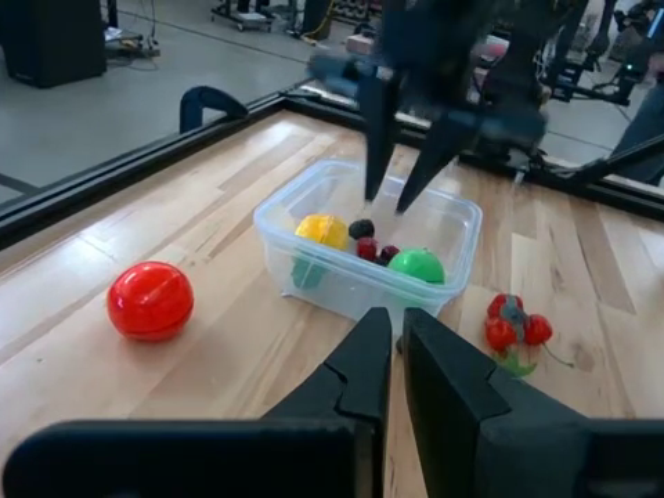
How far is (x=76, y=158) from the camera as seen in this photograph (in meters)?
2.398

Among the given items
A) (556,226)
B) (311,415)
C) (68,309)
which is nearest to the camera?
(311,415)

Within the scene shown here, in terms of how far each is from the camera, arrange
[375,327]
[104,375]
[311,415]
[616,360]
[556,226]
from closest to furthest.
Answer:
1. [311,415]
2. [375,327]
3. [104,375]
4. [616,360]
5. [556,226]

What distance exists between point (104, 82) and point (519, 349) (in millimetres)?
3755

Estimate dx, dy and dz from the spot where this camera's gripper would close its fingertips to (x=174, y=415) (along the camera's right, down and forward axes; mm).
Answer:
(-111, 79, 163)

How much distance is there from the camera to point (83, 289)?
34.8 cm

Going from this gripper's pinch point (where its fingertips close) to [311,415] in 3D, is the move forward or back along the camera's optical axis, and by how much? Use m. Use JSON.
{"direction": "back", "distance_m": 0.050}

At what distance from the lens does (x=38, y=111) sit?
9.196 feet

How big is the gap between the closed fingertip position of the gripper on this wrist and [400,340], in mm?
221

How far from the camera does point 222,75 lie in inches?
152.81

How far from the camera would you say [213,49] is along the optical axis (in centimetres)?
441.1

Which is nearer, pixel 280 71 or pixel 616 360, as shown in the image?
pixel 616 360

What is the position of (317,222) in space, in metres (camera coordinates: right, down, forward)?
(-0.012, -0.023, 0.386)

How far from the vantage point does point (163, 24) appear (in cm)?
474.9

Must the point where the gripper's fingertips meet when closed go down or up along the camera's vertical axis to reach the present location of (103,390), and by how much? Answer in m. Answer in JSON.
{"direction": "down", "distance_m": 0.065}

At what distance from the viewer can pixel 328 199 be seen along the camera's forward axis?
0.473 metres

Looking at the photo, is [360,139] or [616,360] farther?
[360,139]

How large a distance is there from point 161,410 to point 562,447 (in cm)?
27.5

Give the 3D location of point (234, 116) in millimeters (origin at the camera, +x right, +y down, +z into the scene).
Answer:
(-144, -197, 679)

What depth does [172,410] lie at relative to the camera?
27.3 centimetres

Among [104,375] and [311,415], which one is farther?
[104,375]

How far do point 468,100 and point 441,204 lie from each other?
138 millimetres

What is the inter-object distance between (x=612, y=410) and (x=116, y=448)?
0.380 metres

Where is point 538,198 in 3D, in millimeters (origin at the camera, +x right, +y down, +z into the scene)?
(308, -75, 645)

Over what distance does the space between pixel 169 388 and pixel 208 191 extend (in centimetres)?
26.6

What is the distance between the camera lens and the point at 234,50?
176.99 inches

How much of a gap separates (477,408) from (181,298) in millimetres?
283
